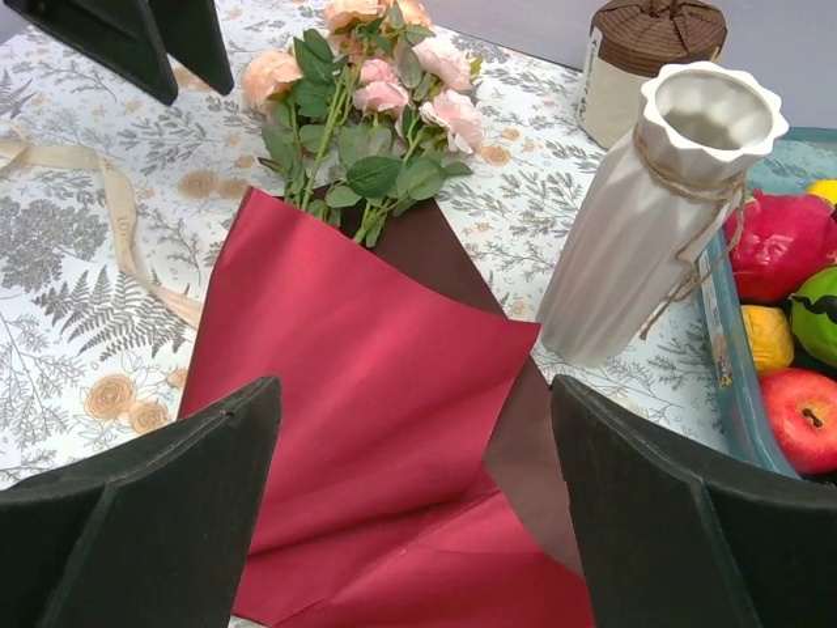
The distance from the camera to the red paper located at (385, 529) comes out to 366 millimeters.
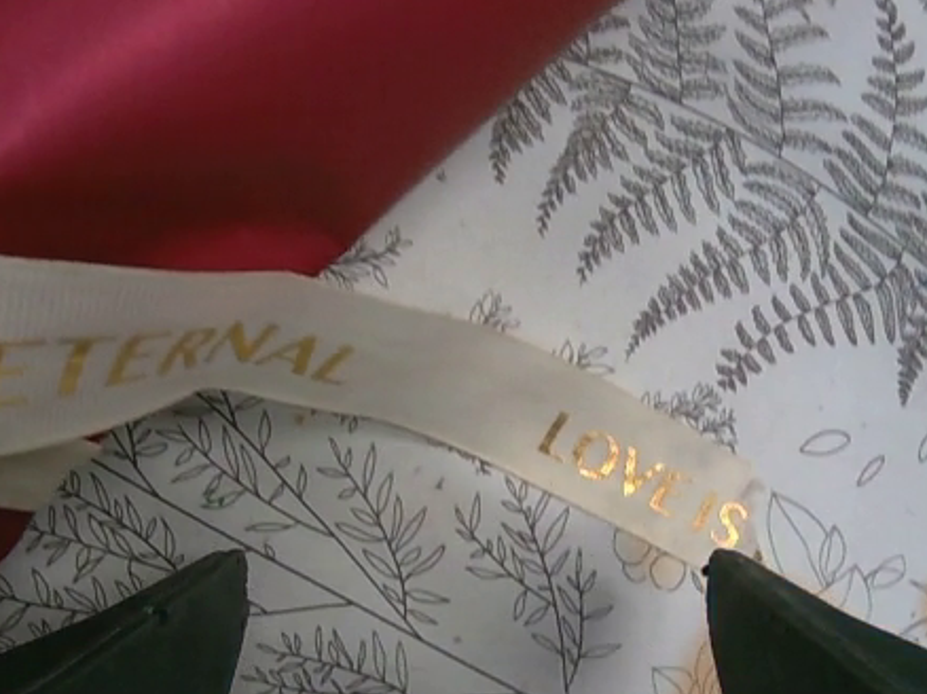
The distance from the camera to the paper located at (506, 644) comes out to 169 millimeters.
